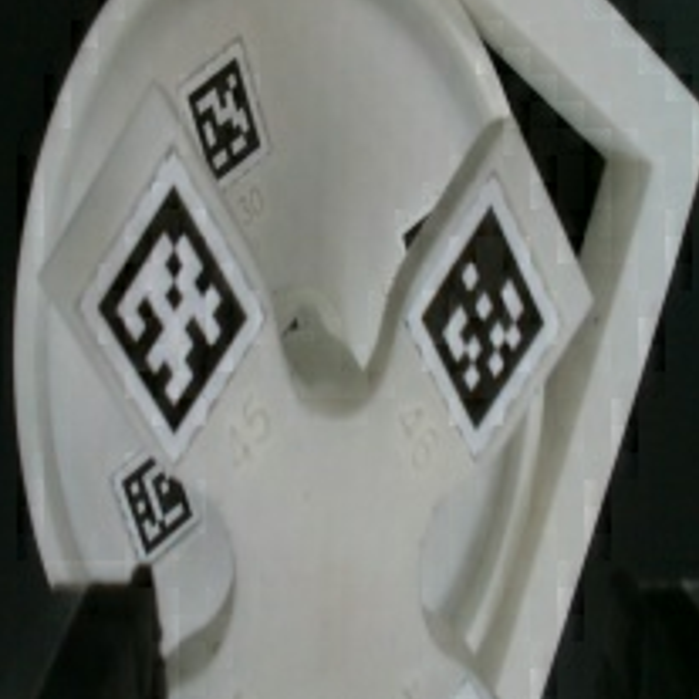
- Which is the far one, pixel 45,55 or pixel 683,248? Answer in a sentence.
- In terms of distance to the camera, between pixel 45,55 and pixel 683,248 the larger belongs to pixel 683,248.
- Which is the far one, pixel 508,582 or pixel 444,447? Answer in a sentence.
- In terms of distance to the camera, between pixel 508,582 and pixel 444,447 the larger belongs to pixel 508,582.
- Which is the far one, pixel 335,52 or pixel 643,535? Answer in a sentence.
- In terms of distance to the camera, between pixel 335,52 and pixel 643,535 the larger belongs to pixel 643,535.
